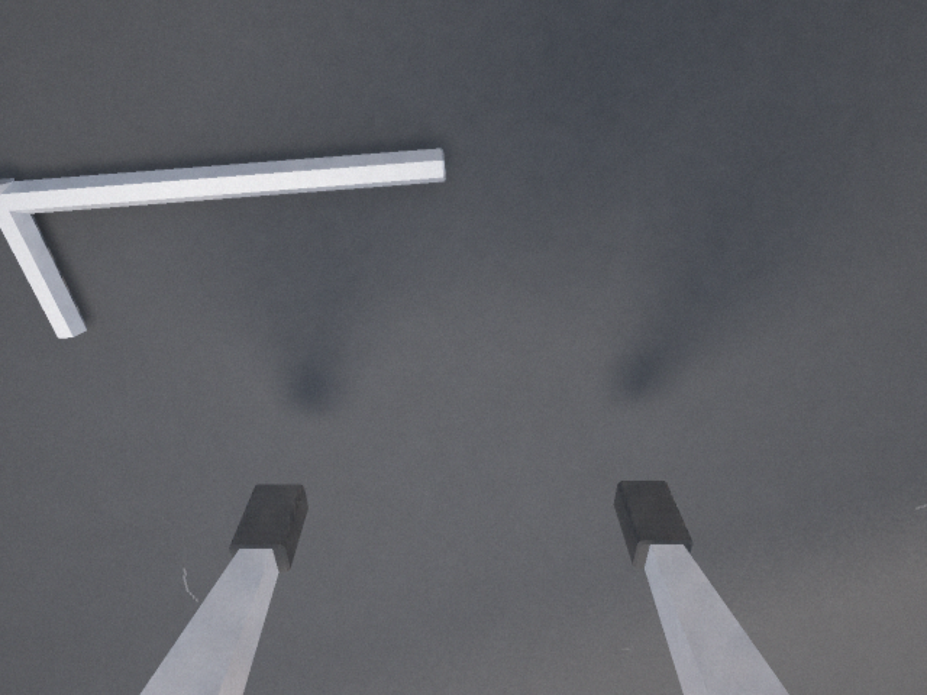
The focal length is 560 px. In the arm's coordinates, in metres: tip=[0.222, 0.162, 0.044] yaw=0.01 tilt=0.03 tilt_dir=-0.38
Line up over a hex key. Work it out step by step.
Hex key: at (178, 191)
Going straight down, the gripper lands at: (457, 425)
Gap right in the picture ≈ -0.049 m
Gap up in the picture ≈ 0.060 m
Picture right, in the arm's axes = (cos(yaw), sin(yaw)) = (cos(0.01), sin(0.01)) = (1.000, 0.010)
Picture up, in the arm's axes = (-sin(yaw), cos(yaw)) = (-0.010, 1.000)
Move = gap right · picture right + gap up · picture up = -0.049 · (1.000, 0.010) + 0.060 · (-0.010, 1.000) = (-0.050, 0.060) m
Goal = tip + move = (0.222, 0.162) + (-0.050, 0.060) = (0.172, 0.222) m
Length of the move = √((-0.050)² + 0.060²) = 0.078 m
Lined up before the move (within 0.02 m)? 0.078 ≥ 0.02, so no
